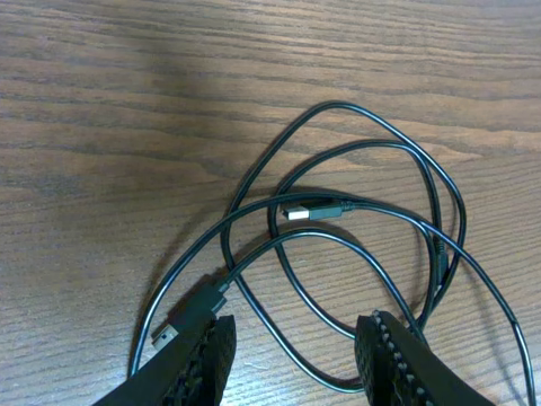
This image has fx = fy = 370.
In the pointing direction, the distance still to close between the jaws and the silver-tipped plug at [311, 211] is 11.4 centimetres.
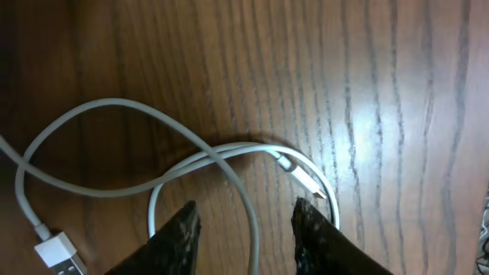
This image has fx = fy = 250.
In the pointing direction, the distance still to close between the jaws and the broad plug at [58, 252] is 1.8 centimetres.
